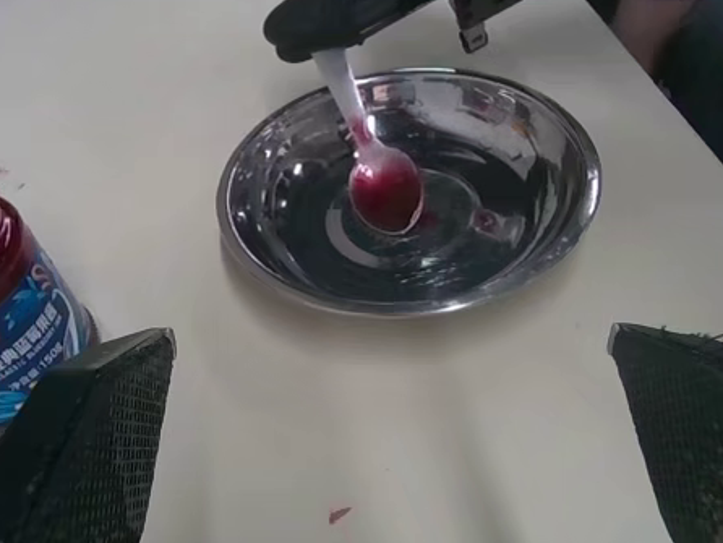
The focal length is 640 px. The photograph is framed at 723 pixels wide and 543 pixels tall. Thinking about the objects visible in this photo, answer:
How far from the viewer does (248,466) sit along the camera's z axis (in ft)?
0.640

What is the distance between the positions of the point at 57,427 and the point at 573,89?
0.296m

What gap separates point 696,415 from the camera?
80mm

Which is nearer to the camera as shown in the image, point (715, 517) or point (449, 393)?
point (715, 517)

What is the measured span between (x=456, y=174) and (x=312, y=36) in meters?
0.080

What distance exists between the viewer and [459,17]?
0.260m

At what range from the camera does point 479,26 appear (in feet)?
0.918

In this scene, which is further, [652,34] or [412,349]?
[652,34]

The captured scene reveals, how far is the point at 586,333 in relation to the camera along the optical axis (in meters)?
0.214

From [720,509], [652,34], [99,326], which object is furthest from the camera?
[652,34]

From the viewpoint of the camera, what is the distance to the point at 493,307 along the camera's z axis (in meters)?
0.226

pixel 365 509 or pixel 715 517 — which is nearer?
pixel 715 517

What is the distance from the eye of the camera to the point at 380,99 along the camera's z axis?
283mm

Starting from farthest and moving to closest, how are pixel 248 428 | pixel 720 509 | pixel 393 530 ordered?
pixel 248 428, pixel 393 530, pixel 720 509

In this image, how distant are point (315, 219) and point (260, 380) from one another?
2.95 inches

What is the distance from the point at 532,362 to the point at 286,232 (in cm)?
10.6

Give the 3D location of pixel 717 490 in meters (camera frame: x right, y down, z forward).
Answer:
(0.042, 0.026, 0.076)

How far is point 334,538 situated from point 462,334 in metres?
0.080

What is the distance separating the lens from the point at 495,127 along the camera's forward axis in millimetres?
270

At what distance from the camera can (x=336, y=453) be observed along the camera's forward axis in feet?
0.639

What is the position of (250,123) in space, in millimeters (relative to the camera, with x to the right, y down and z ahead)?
(-56, -74, 325)

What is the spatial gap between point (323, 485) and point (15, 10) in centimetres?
46.6

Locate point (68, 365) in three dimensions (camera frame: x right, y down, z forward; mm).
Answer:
(-35, 11, 76)
